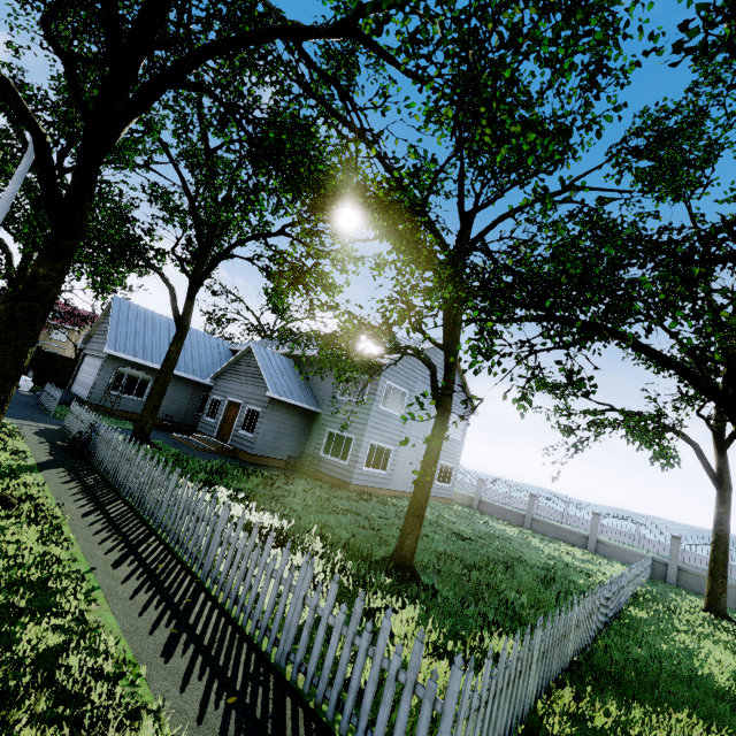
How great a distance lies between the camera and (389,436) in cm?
1861

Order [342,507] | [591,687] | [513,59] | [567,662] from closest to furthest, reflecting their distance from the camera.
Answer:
1. [513,59]
2. [591,687]
3. [567,662]
4. [342,507]

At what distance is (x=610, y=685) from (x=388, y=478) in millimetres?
13594

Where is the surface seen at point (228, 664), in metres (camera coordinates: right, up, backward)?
(-1.48, -3.13, -3.89)

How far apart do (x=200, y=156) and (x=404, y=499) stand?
17.3 metres

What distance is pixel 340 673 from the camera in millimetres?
3623

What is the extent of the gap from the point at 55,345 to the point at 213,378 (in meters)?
44.5

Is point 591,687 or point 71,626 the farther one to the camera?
point 591,687

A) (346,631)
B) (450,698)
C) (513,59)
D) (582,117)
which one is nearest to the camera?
(450,698)

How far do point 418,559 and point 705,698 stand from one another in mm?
5298

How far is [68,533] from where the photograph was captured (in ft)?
18.7

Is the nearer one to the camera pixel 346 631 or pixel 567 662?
pixel 346 631

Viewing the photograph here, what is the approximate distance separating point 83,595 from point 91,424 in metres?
8.48

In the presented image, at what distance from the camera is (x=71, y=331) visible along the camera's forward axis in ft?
168

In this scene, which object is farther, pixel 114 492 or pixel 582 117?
pixel 114 492

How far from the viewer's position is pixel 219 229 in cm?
1526

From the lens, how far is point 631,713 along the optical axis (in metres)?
4.81

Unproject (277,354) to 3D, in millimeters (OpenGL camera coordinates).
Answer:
(-5213, 764, -21250)

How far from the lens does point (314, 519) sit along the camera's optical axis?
9.69 metres

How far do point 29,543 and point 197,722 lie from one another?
379 cm

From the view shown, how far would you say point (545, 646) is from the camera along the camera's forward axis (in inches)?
183

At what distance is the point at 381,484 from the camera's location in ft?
60.5

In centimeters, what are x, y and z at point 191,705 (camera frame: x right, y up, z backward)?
(-156, -298, -325)
